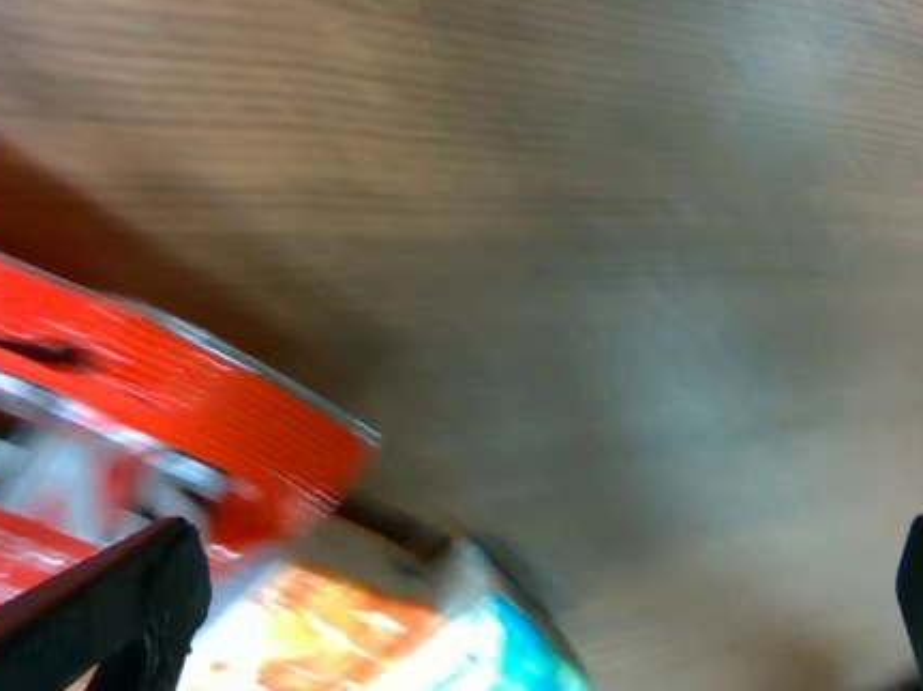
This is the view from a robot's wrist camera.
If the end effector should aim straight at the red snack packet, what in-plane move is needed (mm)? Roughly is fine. 78 mm to the left and 5 mm up to line up with the red snack packet.
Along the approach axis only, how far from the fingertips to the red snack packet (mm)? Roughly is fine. Roughly 23 mm ahead of the tips.
